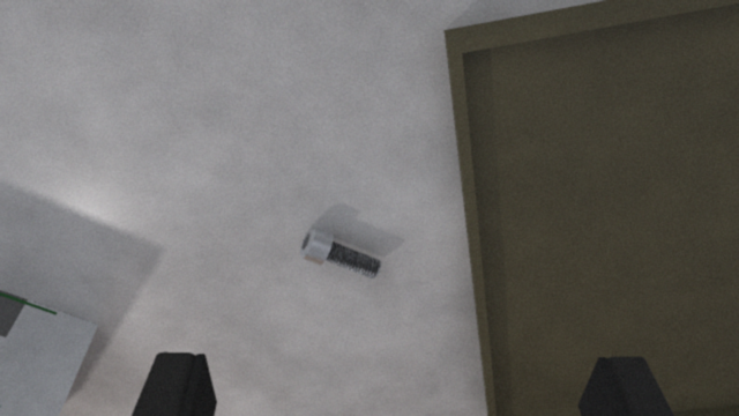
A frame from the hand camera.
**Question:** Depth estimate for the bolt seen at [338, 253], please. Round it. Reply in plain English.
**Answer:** The photo places the bolt seen at [338, 253] at a depth of 27 centimeters.

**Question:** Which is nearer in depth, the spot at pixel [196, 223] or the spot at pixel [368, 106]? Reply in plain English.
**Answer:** From the camera's viewpoint, the closer of the spot at pixel [196, 223] and the spot at pixel [368, 106] is the spot at pixel [368, 106].

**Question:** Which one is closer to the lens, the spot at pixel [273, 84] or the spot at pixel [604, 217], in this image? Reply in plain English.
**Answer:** Between the spot at pixel [273, 84] and the spot at pixel [604, 217], the one that comes first in depth is the spot at pixel [273, 84].

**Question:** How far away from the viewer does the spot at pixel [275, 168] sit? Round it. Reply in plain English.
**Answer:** The distance between the lens and the spot at pixel [275, 168] is 25 centimeters.

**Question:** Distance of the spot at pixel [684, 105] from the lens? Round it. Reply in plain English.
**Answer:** In this image, the depth of the spot at pixel [684, 105] is roughly 24 centimeters.

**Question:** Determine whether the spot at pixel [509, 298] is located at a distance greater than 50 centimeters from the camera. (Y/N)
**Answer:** N

